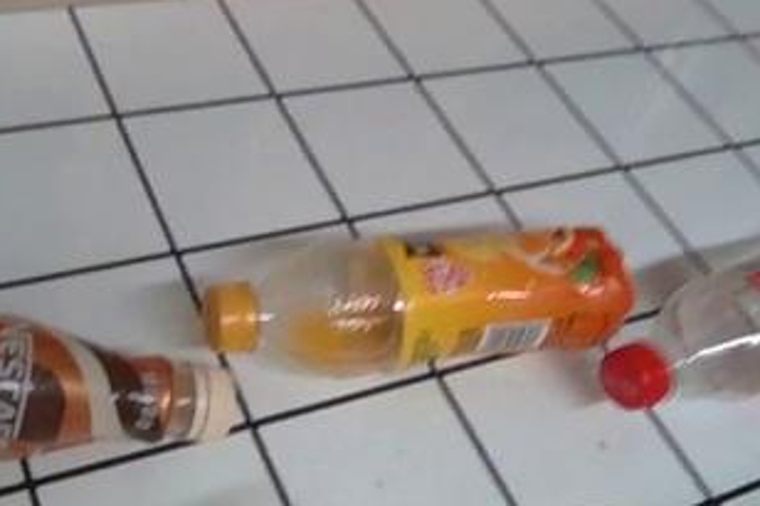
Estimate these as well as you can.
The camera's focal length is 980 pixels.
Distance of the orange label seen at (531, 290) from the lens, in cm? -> The distance from the camera to the orange label seen at (531, 290) is 44.7 centimetres.
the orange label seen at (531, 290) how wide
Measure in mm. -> Edge to edge, the orange label seen at (531, 290) spans 55 millimetres.
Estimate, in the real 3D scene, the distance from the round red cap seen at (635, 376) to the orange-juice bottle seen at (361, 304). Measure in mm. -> The real-world distance between the round red cap seen at (635, 376) and the orange-juice bottle seen at (361, 304) is approximately 136 millimetres.
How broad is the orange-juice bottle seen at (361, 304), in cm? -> To fit around the orange-juice bottle seen at (361, 304), the fingers should spread 5.5 centimetres.
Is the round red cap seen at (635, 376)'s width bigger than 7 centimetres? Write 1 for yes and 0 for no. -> 0
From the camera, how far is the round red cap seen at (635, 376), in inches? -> The camera sees the round red cap seen at (635, 376) at a depth of 17.7 inches.
